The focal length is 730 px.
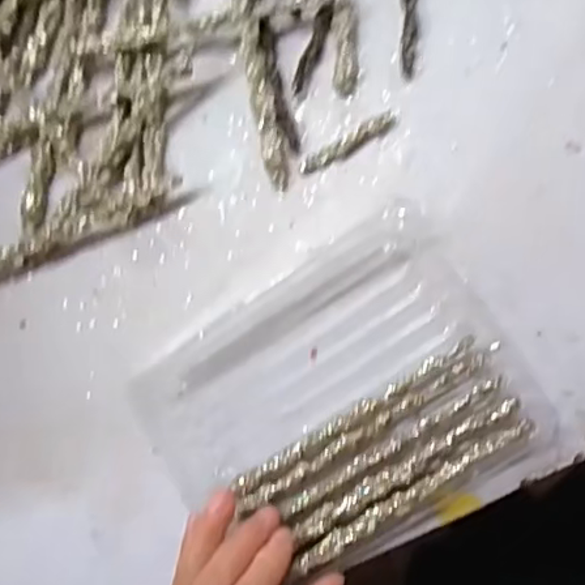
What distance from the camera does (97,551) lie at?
405mm

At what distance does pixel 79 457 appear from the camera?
1.344ft

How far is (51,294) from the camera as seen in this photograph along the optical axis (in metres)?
0.43

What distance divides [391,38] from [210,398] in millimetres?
214

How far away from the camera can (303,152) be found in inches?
16.15

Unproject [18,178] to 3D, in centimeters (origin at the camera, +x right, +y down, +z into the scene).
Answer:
(-15.4, -6.1, 44.1)

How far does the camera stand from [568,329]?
36.3 centimetres

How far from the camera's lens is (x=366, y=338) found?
0.39m

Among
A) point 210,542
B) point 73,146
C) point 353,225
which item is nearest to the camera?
point 210,542

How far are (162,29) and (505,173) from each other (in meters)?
0.20

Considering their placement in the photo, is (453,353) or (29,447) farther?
(29,447)

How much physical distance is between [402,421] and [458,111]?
16.3 centimetres

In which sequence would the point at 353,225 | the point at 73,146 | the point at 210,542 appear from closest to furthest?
the point at 210,542 → the point at 353,225 → the point at 73,146

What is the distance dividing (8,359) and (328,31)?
0.831 feet

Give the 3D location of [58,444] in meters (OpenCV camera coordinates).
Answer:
(-0.131, 0.087, 0.412)

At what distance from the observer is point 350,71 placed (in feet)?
1.34

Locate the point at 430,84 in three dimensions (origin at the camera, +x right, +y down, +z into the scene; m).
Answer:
(0.073, -0.106, 0.399)

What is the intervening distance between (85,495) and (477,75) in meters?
0.31

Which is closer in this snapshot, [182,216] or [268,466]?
[268,466]

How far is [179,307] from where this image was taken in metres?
0.42

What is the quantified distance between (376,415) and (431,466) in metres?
0.04

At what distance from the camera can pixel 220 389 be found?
1.323 feet
